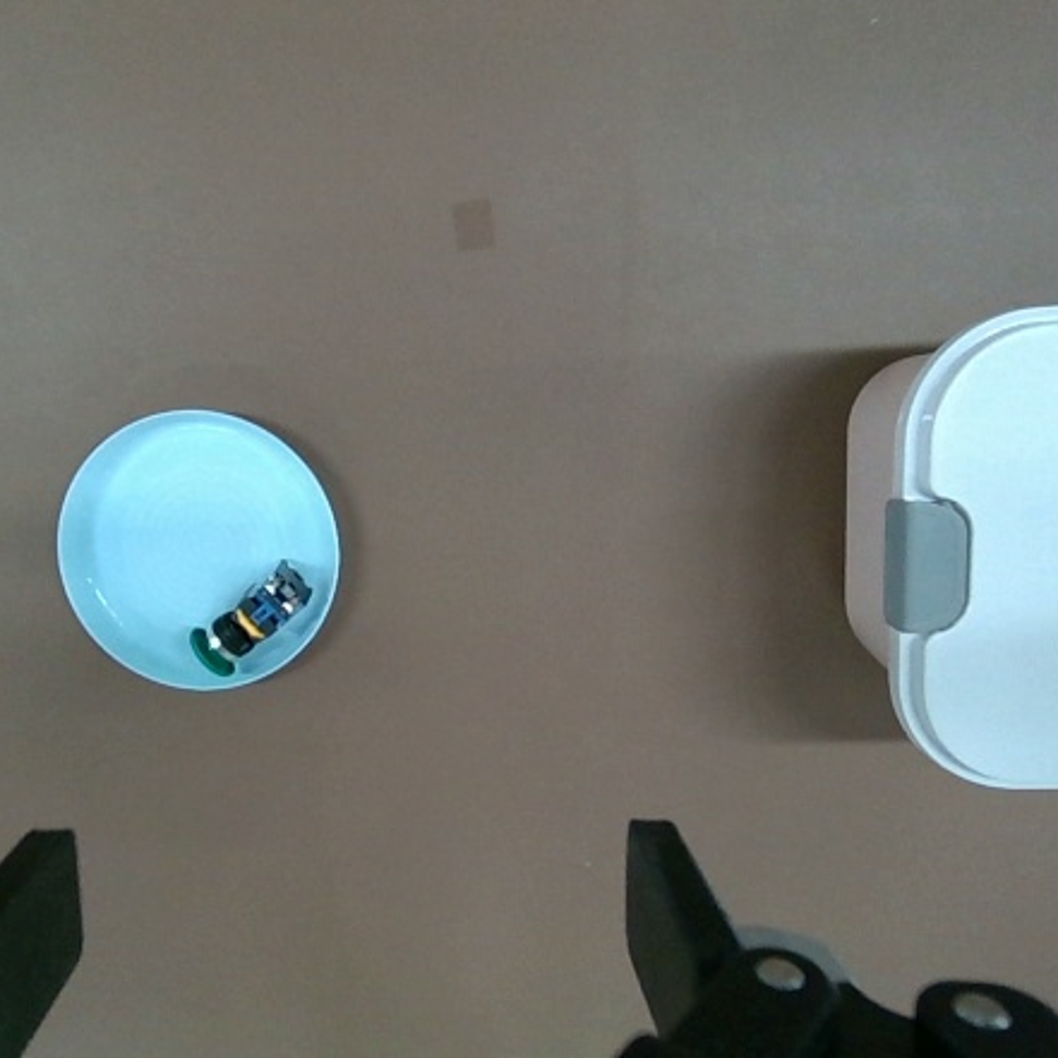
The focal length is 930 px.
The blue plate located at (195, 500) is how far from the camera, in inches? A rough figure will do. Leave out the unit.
24

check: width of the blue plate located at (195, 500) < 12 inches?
yes

